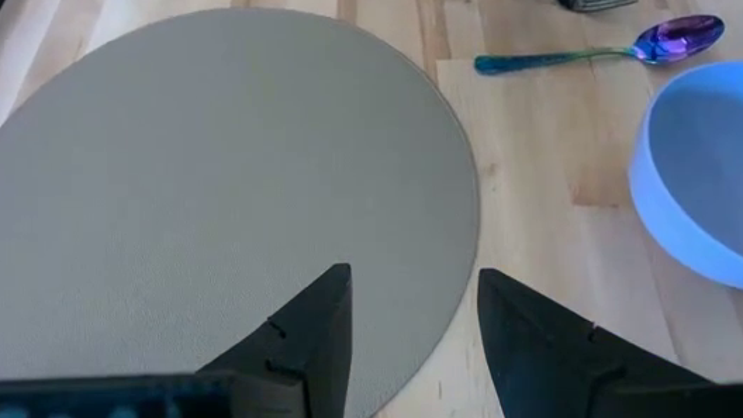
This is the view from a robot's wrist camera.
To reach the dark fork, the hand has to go right.
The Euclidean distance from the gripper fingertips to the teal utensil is 0.387 m.
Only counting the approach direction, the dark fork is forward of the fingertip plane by 0.363 m.
